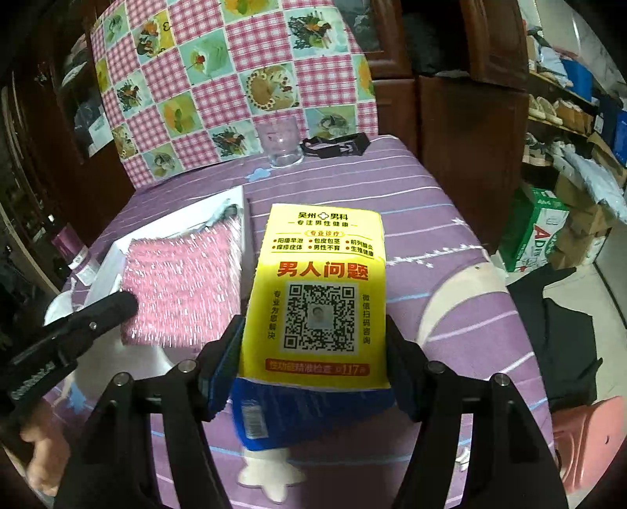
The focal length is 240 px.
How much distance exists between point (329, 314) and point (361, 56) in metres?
0.551

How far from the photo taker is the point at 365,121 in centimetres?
49.7

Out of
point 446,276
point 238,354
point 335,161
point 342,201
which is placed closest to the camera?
point 238,354

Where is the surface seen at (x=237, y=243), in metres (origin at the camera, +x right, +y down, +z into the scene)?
(-0.044, -0.009, 0.141)

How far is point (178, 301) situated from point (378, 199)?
0.269 metres

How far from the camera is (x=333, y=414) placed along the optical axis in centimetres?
13.5

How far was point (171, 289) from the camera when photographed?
0.132 meters

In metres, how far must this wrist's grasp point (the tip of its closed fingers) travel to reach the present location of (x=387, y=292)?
0.100

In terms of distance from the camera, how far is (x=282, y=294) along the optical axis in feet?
0.356

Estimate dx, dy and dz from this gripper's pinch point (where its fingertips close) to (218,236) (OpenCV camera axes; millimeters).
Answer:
(-59, -50, 13)

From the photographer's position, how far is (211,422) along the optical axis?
14.4 centimetres

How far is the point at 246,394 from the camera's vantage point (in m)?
0.158

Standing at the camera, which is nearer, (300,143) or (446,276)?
(446,276)

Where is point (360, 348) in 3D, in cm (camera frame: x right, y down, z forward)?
(2.1, 3.8, 9.4)

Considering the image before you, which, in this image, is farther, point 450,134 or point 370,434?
point 450,134

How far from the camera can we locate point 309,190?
1.195ft

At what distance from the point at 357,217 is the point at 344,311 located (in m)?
0.057

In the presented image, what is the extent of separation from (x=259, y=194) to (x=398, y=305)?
0.301m

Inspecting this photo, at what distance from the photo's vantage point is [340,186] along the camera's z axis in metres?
0.355

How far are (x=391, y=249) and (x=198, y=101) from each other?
0.542m

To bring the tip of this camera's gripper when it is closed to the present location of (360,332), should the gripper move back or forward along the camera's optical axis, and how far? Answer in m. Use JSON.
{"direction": "back", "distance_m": 0.032}

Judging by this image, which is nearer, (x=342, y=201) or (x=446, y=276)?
(x=446, y=276)

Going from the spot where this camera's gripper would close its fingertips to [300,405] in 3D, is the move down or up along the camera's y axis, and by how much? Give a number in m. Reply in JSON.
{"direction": "down", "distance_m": 0.066}

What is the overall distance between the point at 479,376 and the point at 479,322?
0.048 meters

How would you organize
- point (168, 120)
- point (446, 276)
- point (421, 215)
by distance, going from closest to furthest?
point (446, 276)
point (421, 215)
point (168, 120)

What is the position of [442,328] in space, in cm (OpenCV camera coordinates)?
(10.5, 5.6, 16.5)

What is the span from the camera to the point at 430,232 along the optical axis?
9.62 inches
